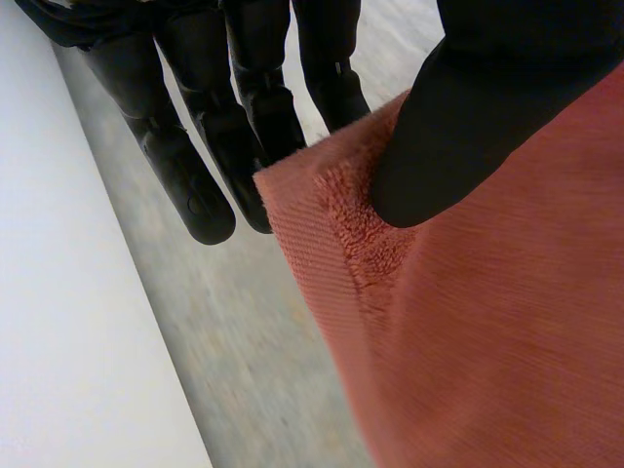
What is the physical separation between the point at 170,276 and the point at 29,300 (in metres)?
0.263

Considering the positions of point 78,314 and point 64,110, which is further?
point 64,110

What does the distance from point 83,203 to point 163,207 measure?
0.434ft

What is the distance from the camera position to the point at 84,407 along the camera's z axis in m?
0.408

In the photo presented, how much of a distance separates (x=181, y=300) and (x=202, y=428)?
0.669 feet

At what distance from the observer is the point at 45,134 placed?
2.099 ft

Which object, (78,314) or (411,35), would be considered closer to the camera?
(78,314)

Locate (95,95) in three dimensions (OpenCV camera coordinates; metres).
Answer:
(-0.490, -0.320, 0.854)

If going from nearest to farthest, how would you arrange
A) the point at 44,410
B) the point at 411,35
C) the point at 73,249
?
the point at 44,410, the point at 73,249, the point at 411,35

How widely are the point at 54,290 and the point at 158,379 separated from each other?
193 millimetres

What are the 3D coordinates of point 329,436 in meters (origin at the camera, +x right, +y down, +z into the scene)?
(0.022, 0.277, 0.530)

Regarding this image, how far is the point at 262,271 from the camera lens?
0.633 meters

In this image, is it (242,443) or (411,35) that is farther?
(411,35)

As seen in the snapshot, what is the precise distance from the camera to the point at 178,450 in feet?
1.650

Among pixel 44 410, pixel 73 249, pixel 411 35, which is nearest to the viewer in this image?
pixel 44 410

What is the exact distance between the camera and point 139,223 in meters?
0.715

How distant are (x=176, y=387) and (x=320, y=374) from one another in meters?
0.220

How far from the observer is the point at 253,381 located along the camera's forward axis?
0.579 metres

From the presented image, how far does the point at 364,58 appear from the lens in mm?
759

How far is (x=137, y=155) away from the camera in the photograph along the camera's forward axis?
77.2 centimetres

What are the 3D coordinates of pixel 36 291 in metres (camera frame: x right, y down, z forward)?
(-0.313, 0.061, 0.430)

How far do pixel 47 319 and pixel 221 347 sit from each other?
0.254m

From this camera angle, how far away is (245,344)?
601 mm
